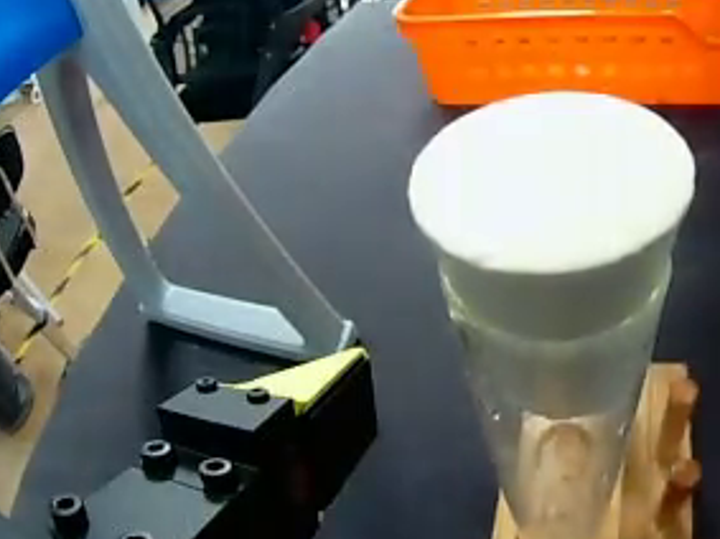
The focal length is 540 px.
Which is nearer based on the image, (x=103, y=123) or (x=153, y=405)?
(x=153, y=405)

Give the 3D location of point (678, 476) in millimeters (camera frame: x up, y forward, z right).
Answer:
(-72, 143, 92)

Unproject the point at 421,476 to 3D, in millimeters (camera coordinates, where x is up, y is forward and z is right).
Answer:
(-101, 251, 22)

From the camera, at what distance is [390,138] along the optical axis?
438 millimetres

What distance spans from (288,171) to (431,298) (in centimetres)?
19.0

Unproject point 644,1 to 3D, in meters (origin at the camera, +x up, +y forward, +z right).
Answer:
(0.252, 0.408, 0.256)

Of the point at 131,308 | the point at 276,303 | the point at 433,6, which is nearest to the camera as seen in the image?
the point at 276,303

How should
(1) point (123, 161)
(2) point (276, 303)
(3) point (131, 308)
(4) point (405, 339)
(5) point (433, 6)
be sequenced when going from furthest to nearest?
(1) point (123, 161), (5) point (433, 6), (3) point (131, 308), (4) point (405, 339), (2) point (276, 303)

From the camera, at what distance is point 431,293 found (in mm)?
321

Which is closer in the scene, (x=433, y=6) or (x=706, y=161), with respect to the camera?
(x=706, y=161)

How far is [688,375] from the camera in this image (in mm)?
229

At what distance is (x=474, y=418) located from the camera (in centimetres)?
26.2

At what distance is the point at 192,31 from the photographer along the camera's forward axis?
48.77 inches

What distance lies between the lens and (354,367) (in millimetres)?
108

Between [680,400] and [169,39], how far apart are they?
56.20 inches

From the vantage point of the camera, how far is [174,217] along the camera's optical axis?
45.6cm

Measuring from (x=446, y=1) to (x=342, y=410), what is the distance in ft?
1.541

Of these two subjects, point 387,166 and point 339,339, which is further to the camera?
point 387,166

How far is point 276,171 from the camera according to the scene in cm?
45.3

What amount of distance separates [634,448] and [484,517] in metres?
0.075

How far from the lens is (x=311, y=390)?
0.096 metres

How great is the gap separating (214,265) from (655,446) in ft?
1.024

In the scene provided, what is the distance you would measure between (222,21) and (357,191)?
96.8 cm
